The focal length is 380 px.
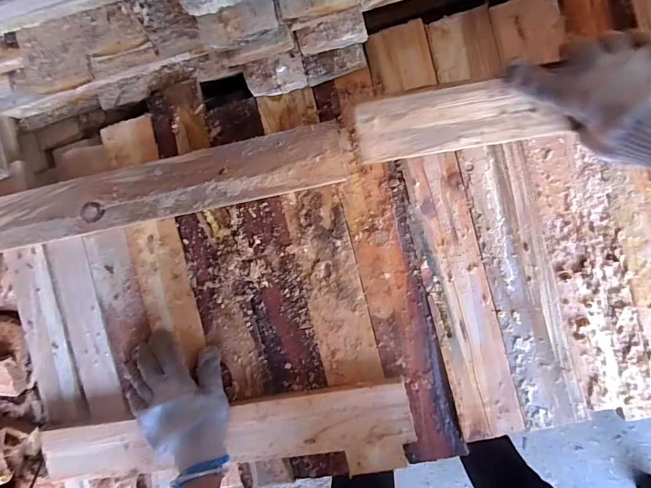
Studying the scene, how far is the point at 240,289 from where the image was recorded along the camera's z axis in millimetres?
491

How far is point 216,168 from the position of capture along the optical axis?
1.521ft

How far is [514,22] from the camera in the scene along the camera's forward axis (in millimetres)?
419

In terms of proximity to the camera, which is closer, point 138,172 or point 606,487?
point 138,172

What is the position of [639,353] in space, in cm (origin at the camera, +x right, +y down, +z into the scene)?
(35.1, 12.1, 43.3)

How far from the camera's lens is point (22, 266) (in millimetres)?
533

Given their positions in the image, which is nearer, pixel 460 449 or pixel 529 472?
pixel 460 449

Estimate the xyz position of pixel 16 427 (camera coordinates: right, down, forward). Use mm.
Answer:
(-554, 326, 705)

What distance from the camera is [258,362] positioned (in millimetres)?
500

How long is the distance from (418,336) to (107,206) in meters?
0.423

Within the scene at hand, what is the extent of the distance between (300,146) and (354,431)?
1.140 feet

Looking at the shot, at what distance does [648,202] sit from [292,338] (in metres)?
0.437

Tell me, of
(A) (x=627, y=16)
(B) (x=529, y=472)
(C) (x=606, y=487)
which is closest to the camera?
(A) (x=627, y=16)

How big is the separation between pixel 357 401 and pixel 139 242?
0.343 metres

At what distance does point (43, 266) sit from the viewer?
0.531 metres

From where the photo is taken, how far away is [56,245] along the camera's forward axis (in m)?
0.522

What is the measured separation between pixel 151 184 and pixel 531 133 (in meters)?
0.441

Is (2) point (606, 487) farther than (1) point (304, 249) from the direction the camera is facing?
Yes

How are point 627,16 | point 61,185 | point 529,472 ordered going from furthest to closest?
point 529,472 → point 61,185 → point 627,16

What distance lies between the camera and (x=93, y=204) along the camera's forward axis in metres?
0.491

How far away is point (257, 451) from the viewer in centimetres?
49.2

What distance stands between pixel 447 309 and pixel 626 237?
211 mm

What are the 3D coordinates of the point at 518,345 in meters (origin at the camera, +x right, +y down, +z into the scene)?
(0.226, 0.118, 0.453)
